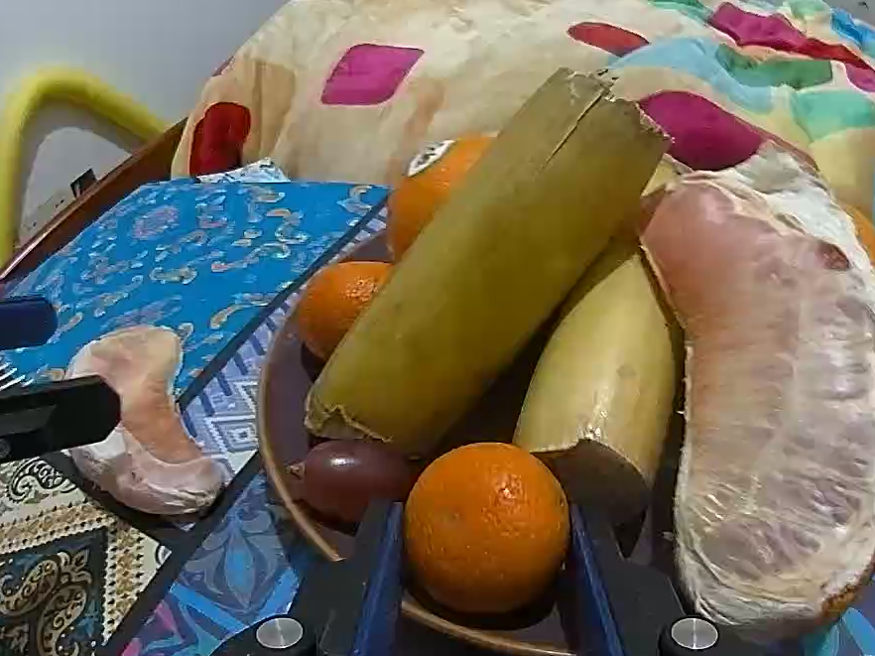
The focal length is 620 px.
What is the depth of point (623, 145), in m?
0.13
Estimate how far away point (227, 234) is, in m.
0.29
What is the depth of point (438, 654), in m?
0.13
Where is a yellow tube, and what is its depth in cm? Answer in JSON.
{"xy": [69, 85], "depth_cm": 96.9}
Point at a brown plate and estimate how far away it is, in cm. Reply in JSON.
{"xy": [538, 637], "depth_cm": 10.9}
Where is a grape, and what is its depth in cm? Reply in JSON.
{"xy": [339, 480], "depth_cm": 13.2}
